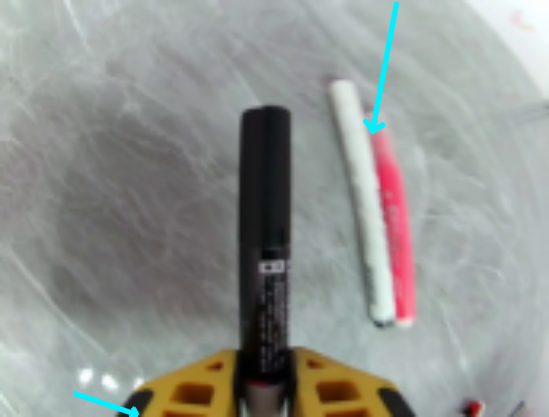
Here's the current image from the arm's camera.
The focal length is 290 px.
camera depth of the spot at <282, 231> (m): 0.077
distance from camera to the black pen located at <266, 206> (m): 0.076
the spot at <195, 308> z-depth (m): 0.130
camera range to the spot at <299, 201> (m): 0.151
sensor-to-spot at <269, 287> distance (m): 0.076
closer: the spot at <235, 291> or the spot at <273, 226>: spot at <273, 226>
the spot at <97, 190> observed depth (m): 0.119
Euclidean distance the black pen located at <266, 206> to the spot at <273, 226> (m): 0.006
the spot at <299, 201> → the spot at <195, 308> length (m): 0.075
